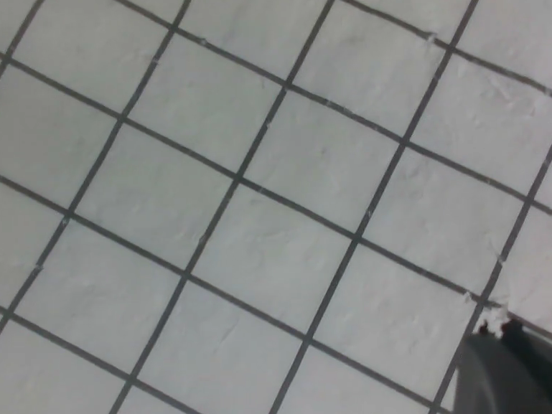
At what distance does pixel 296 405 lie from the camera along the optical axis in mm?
221

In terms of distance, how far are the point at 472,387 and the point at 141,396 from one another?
5.92 inches

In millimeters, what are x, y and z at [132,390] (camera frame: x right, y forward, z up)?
(-49, 220, -63)

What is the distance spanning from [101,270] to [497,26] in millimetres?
173

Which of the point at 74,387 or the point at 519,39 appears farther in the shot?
the point at 519,39

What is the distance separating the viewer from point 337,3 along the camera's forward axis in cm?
25.4

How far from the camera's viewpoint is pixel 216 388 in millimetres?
221

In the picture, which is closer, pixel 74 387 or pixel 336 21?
pixel 74 387

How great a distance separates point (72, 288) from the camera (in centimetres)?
22.7

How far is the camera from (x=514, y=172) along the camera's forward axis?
24.2cm

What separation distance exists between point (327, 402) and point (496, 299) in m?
0.069

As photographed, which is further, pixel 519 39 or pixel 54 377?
pixel 519 39

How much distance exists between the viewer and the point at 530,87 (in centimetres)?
24.9

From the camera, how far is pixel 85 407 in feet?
0.715

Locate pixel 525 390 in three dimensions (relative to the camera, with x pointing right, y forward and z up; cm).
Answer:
(3.5, 9.2, -2.6)

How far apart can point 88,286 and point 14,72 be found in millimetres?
87

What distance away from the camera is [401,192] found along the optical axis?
23.9cm

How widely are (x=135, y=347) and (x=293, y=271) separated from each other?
0.201 feet

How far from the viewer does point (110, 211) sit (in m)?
0.233

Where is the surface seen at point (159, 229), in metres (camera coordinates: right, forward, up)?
(-0.042, 0.232, -0.008)

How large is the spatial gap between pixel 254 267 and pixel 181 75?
0.078 meters
